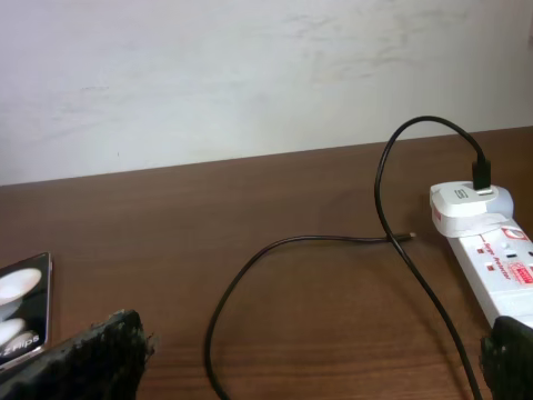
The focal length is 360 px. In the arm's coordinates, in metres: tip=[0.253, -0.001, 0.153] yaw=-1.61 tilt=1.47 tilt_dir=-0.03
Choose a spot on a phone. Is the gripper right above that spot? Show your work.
Phone: pixel (7, 316)
Going straight down, the gripper lands: below the picture
Error right in the picture ≈ -0.325 m
Error up in the picture ≈ 0.174 m
Picture right, in the arm's axes = (cos(yaw), sin(yaw)) = (cos(-1.61), sin(-1.61)) = (-0.039, -0.999)
Picture up, in the arm's axes = (-sin(yaw), cos(yaw)) = (0.999, -0.039)
Move = error right × picture right + error up × picture up = -0.325 × (-0.039, -0.999) + 0.174 × (0.999, -0.039) = (0.187, 0.318) m
New position = tip + move = (0.253, -0.001) + (0.187, 0.318) = (0.440, 0.317) m
Length of the move = √(0.187² + 0.318²) = 0.369 m
Lined up (within 0.02 m)? 0.369 ≥ 0.02, so no
